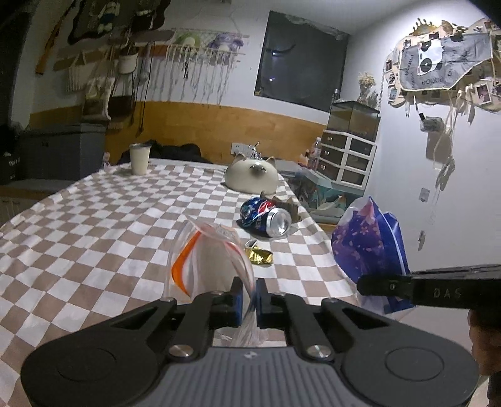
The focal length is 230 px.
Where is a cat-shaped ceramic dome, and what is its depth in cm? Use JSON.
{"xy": [252, 176], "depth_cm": 70.7}
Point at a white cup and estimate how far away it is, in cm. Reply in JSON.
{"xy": [139, 158], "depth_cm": 71.3}
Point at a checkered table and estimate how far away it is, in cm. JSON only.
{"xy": [93, 219], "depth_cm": 40.2}
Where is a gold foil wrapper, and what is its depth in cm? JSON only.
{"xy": [259, 255], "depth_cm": 37.6}
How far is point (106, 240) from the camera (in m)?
0.345
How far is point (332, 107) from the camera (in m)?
1.307
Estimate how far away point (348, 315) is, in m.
0.083
